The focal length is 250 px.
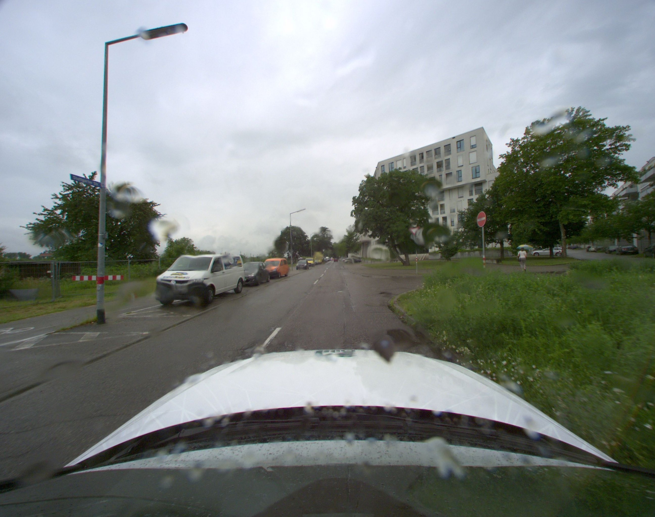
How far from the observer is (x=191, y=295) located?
899cm

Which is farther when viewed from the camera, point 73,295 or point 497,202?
point 497,202

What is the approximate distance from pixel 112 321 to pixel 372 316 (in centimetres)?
723

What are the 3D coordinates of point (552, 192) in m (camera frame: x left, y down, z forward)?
(-22.71, -6.62, 25.32)

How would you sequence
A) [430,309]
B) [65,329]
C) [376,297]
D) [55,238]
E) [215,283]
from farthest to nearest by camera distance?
[55,238] → [215,283] → [376,297] → [65,329] → [430,309]

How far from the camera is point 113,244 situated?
102ft

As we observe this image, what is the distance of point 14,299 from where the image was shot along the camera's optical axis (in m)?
9.98

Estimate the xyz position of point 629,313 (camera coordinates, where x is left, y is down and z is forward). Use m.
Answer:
(-3.24, 0.61, 2.68)

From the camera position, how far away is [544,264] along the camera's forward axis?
2233cm

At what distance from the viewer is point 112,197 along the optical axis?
29.3m

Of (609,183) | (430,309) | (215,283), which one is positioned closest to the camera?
(430,309)

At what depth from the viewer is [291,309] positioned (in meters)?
7.70

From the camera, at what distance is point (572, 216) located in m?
24.2

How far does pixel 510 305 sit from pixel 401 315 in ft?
10.0

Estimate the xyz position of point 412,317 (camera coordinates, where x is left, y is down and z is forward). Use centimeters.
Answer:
(-159, 120, 489)

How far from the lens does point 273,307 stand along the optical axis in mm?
8324

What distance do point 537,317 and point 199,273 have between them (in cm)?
989

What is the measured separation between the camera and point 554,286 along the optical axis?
5054 mm

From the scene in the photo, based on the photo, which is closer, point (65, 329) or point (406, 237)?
point (65, 329)

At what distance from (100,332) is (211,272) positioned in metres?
4.25

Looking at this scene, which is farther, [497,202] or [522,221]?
[497,202]

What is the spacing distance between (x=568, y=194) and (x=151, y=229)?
53.3 meters

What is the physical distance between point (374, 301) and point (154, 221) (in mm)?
35951
